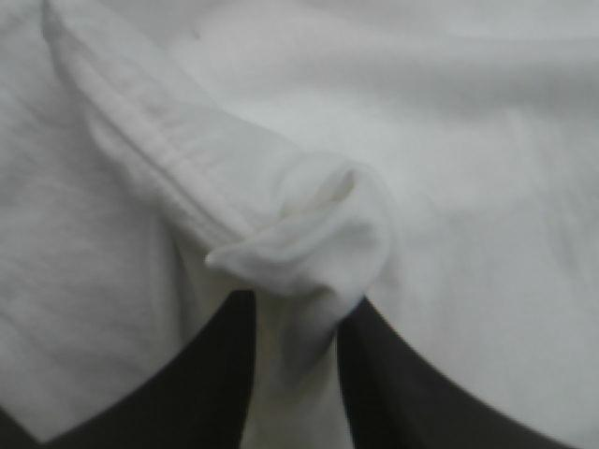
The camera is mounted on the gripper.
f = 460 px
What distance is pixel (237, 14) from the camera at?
134 mm
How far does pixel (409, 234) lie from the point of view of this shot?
148 mm
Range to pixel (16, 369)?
144 mm
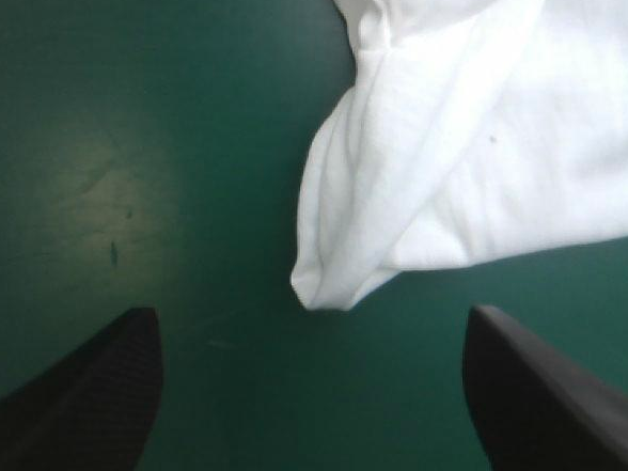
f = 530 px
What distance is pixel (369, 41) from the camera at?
160 mm
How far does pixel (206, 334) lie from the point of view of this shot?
193 mm
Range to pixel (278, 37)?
171 mm
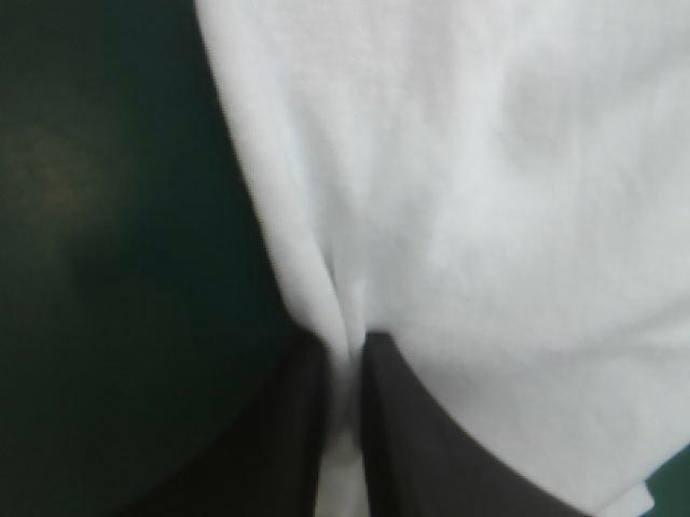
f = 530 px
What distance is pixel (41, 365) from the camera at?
115 mm
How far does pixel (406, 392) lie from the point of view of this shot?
90 mm
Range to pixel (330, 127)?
104 mm
